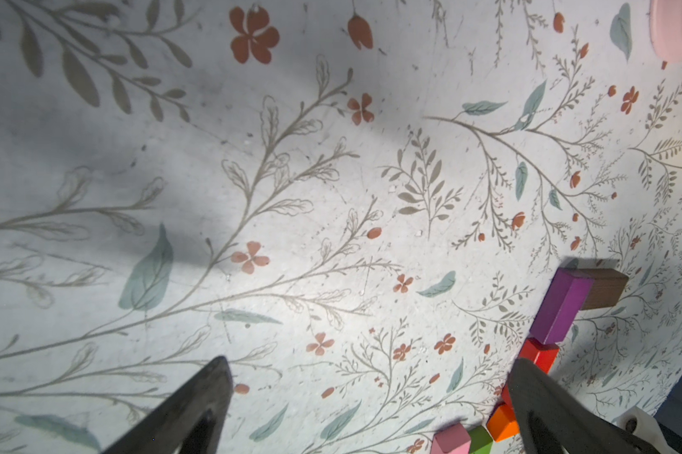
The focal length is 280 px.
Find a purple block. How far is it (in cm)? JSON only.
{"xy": [570, 287], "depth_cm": 21.5}
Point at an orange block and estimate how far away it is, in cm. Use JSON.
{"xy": [503, 424], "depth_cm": 24.9}
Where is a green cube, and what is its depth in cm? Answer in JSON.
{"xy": [480, 437], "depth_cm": 24.9}
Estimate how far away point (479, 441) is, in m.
0.247
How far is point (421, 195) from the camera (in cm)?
14.6
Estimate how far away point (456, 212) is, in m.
0.160
